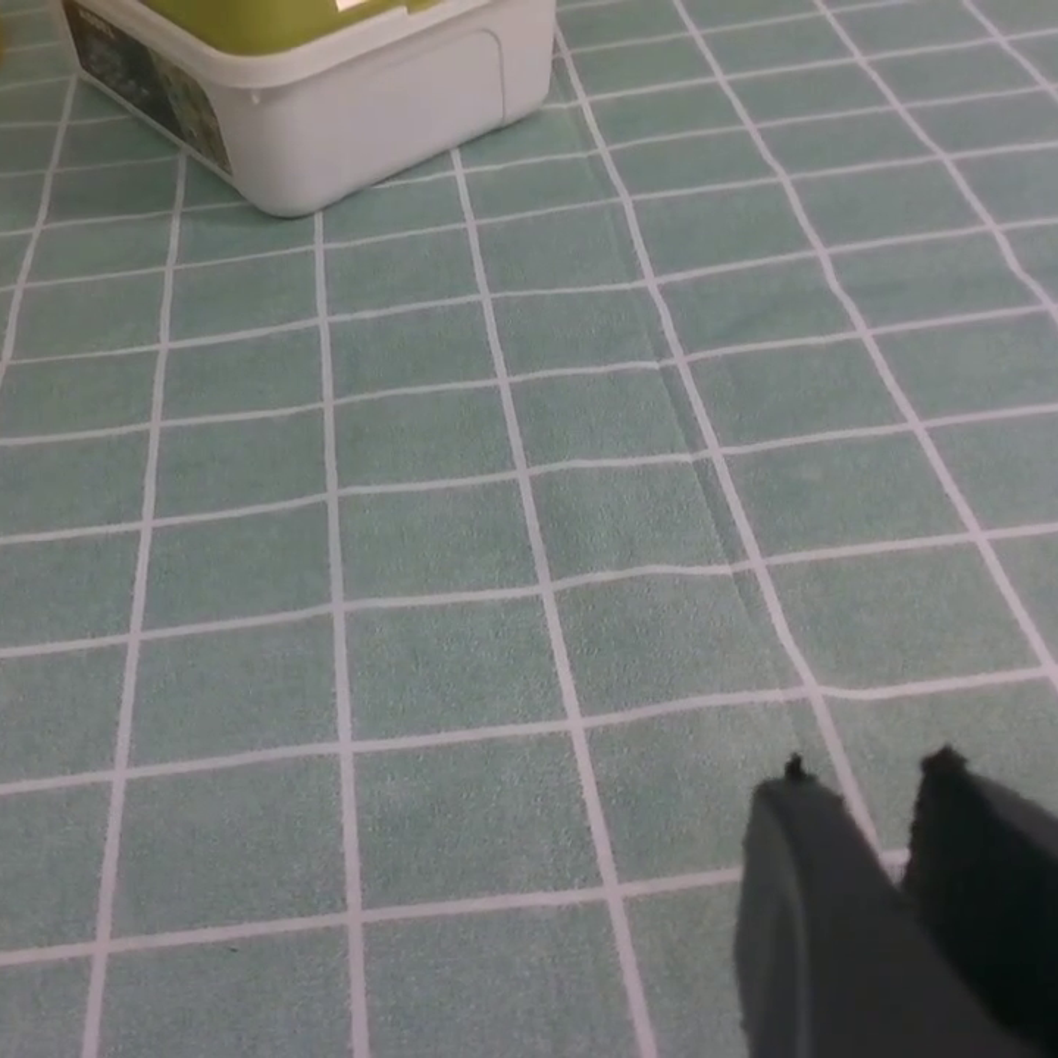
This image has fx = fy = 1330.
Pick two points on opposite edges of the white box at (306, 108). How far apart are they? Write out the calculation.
Physical size ≈ 14.6 cm
Endpoints: (130, 108), (537, 108)
Apparent size = 537 − 130 = 407 px
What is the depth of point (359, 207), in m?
0.443
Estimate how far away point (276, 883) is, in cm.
25.9
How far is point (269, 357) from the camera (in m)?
0.387
